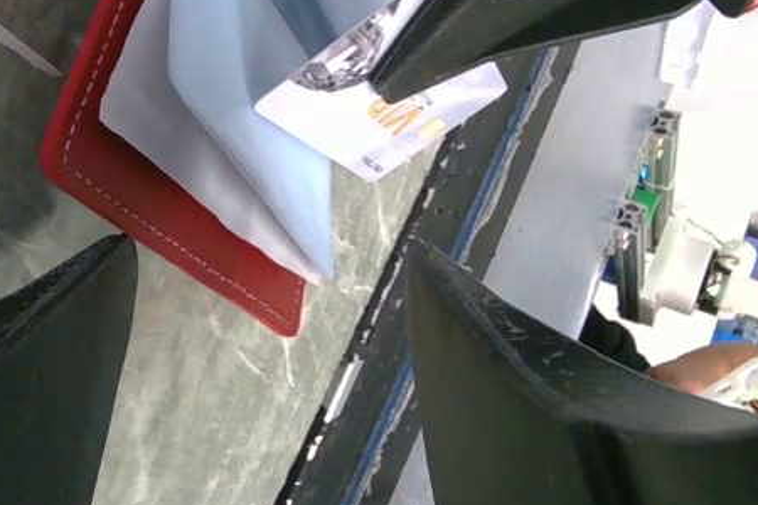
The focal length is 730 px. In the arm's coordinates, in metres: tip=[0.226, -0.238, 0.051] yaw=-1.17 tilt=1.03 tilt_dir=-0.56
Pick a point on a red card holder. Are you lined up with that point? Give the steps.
Red card holder: pixel (98, 169)
Spot straight below the gripper: (173, 218)
Offset right in the picture ≈ -0.019 m
Offset up in the picture ≈ 0.018 m
Picture right, in the arm's axes = (cos(yaw), sin(yaw)) = (cos(-1.17), sin(-1.17)) = (0.390, -0.921)
Picture up, in the arm's axes = (-sin(yaw), cos(yaw)) = (0.921, 0.390)
Move = offset right * picture right + offset up * picture up = -0.019 * (0.390, -0.921) + 0.018 * (0.921, 0.390) = (0.009, 0.025) m
New position = tip + move = (0.226, -0.238) + (0.009, 0.025) = (0.235, -0.213) m
Length of the move = sqrt(0.009^2 + 0.025^2) = 0.027 m
Lined up (within 0.02 m)? 0.027 >= 0.02, so no
